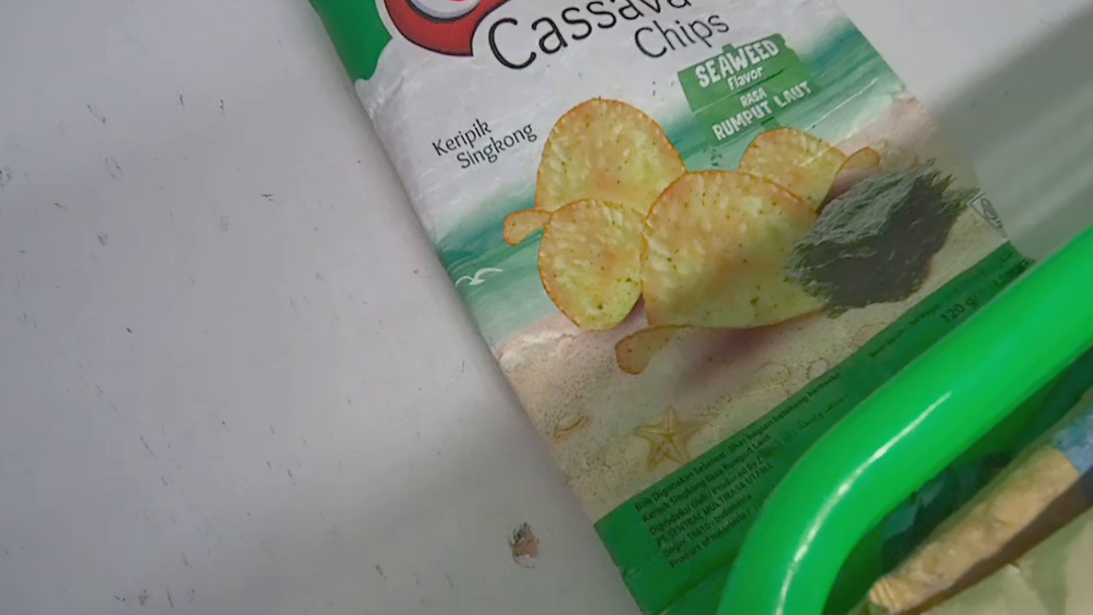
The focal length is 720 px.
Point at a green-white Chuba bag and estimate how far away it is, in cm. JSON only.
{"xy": [660, 183], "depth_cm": 26.7}
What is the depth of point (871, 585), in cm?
15.9
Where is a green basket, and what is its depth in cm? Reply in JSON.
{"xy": [940, 407], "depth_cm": 15.3}
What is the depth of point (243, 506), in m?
0.229
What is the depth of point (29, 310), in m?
0.250
